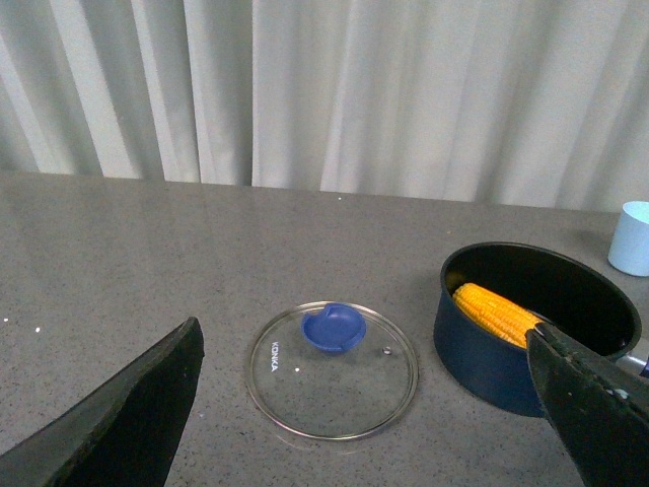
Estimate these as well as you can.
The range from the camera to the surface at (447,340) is 386 millimeters.
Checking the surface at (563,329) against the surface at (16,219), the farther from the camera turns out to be the surface at (16,219).
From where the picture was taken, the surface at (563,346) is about 87 millimeters away.
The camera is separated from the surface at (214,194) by 747 millimeters.
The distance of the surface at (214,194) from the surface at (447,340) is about 518 millimeters.
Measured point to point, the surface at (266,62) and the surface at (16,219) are 479 millimeters apart.
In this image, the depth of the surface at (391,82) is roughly 655 millimeters.
